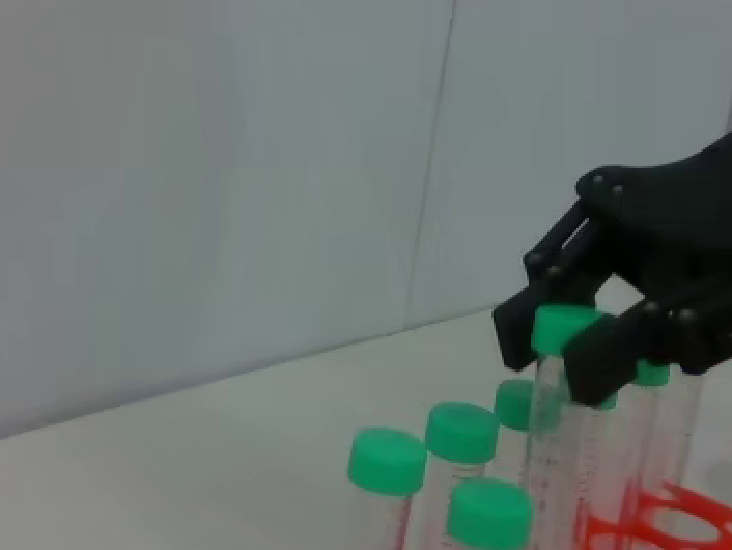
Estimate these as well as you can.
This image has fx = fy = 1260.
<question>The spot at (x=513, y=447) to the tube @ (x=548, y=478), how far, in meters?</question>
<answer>roughly 0.03 meters</answer>
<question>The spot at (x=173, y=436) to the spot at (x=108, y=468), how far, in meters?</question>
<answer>roughly 0.05 meters</answer>
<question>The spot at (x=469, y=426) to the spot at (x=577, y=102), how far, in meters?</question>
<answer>roughly 0.54 meters</answer>
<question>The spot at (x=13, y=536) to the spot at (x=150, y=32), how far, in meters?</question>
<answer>roughly 0.23 meters</answer>
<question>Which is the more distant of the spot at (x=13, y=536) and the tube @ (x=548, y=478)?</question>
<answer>the spot at (x=13, y=536)</answer>
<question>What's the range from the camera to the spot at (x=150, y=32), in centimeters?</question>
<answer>roughly 58 centimeters</answer>
